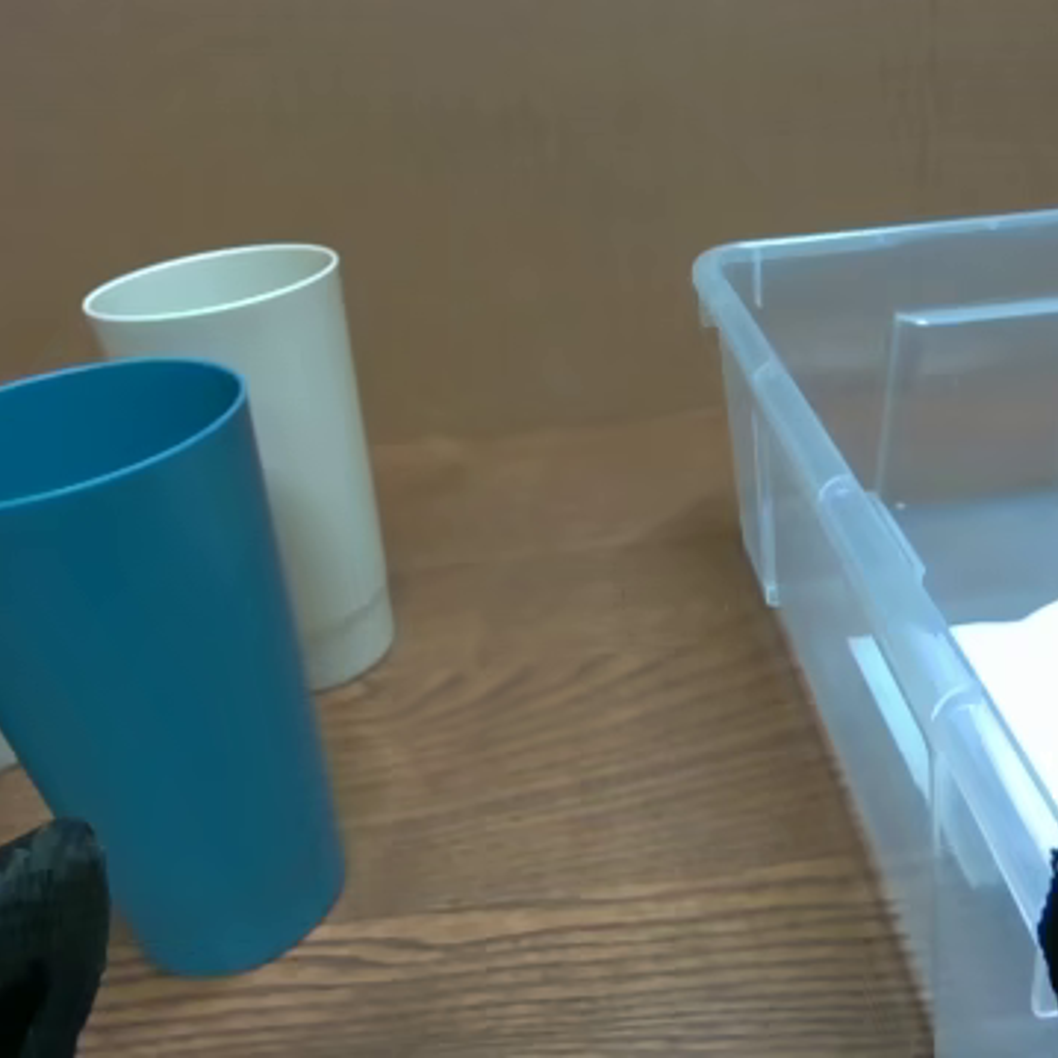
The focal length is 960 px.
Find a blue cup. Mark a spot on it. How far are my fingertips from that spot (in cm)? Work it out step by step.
Where the fingertips would meet: pixel (576, 869), depth: about 9.5 cm
Blue cup: pixel (60, 499), depth: about 19.9 cm
Ahead = object depth - fingertip depth = 19.9 - 9.5 = 10.4 cm
Right of the fingertips: about -10.9 cm
Down from the fingertips: about -4.0 cm
Straight-line distance = sqrt(ahead^2 + right^2 + down^2) = sqrt(10.4^2 + (-10.9)^2 + (-4.0)^2) = 15.6 cm
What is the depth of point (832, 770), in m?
0.33
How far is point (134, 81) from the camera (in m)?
0.51
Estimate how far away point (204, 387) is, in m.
0.26
